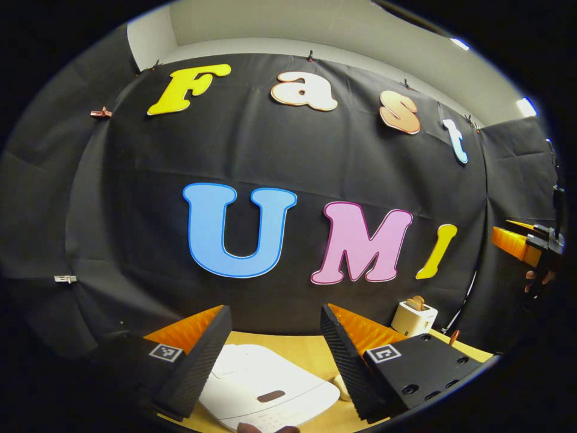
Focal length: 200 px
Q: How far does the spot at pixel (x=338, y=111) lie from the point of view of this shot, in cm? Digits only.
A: 55.7
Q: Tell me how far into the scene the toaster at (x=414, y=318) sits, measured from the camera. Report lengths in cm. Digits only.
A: 53.6
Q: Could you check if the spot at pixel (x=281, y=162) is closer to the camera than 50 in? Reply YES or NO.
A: YES.
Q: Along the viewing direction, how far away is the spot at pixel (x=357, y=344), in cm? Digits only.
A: 7.0
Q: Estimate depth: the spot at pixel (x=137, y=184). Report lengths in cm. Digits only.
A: 49.1
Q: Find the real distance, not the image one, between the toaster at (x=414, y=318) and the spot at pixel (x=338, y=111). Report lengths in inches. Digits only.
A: 36.1
